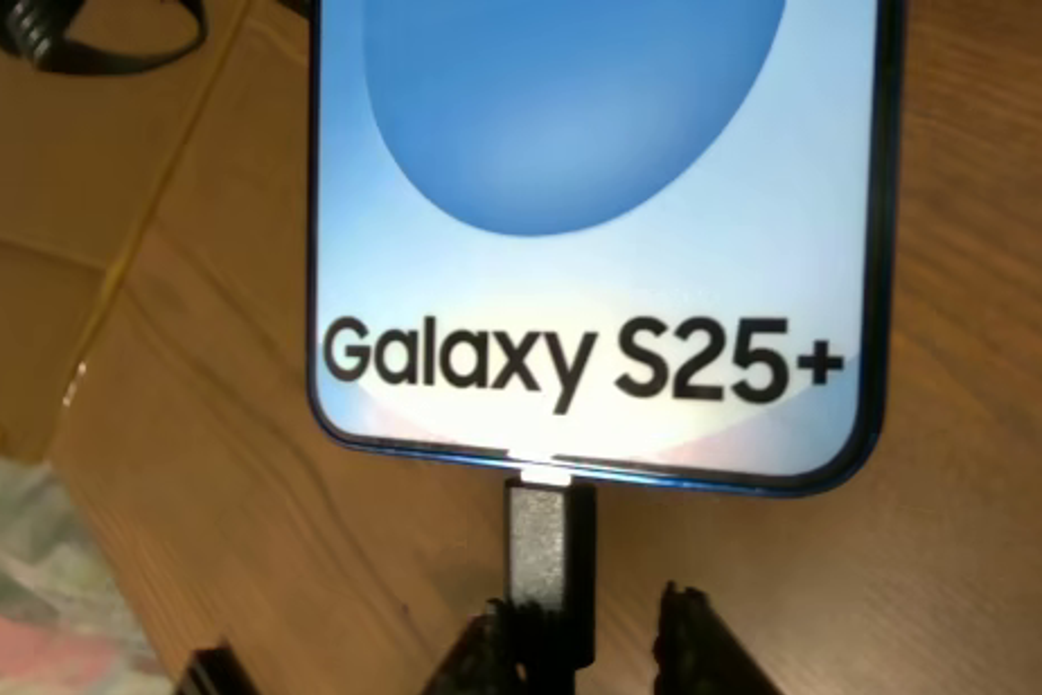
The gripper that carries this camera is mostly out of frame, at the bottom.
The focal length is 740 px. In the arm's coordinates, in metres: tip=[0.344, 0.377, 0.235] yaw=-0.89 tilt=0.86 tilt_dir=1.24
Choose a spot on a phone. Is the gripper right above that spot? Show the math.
Phone: pixel (603, 165)
Going straight down, the gripper lands at: (566, 671)
Error right in the image ~ 0.018 m
Error up in the image ~ 0.056 m
Image right, in the arm's axes = (cos(yaw), sin(yaw)) = (cos(-0.89), sin(-0.89)) = (0.629, -0.777)
Image up, in the arm's axes = (-sin(yaw), cos(yaw)) = (0.777, 0.629)
Move = error right * image right + error up * image up = 0.018 * (0.629, -0.777) + 0.056 * (0.777, 0.629) = (0.055, 0.021) m
Target = tip + move = (0.344, 0.377) + (0.055, 0.021) = (0.399, 0.398) m
Length of the move = sqrt(0.055**2 + 0.021**2) = 0.059 m
Lined up (within 0.02 m)? 0.059 >= 0.02, so no
